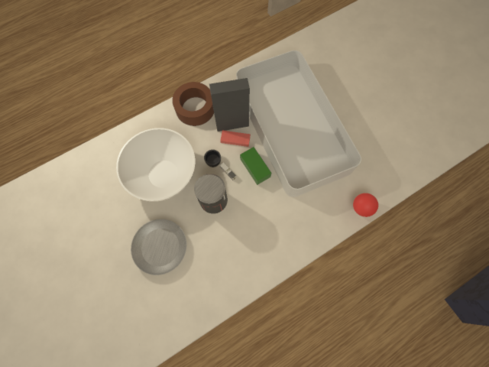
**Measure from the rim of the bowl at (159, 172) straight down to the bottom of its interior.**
0.078 meters

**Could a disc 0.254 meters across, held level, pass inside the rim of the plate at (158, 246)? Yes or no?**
no

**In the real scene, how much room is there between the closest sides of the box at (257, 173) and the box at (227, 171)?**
0.036 meters

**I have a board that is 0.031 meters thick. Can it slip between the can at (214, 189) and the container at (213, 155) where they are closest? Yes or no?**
yes

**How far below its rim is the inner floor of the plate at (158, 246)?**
0.015 meters

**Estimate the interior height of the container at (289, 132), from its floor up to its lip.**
0.065 meters

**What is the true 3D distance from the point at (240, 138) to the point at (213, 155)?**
0.090 meters

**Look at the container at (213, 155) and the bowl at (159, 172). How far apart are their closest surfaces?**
0.039 meters

